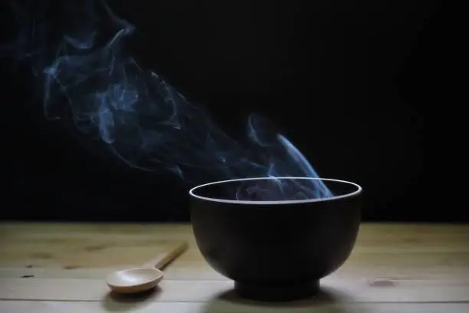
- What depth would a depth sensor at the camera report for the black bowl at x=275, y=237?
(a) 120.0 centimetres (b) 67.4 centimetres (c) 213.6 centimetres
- b
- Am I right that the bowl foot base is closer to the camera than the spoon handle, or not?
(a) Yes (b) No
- a
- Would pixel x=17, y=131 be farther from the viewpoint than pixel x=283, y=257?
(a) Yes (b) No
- a
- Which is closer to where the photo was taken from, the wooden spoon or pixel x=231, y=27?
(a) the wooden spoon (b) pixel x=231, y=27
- a
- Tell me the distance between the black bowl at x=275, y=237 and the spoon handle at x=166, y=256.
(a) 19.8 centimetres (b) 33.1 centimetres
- a
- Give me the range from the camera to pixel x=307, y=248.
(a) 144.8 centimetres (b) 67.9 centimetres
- b
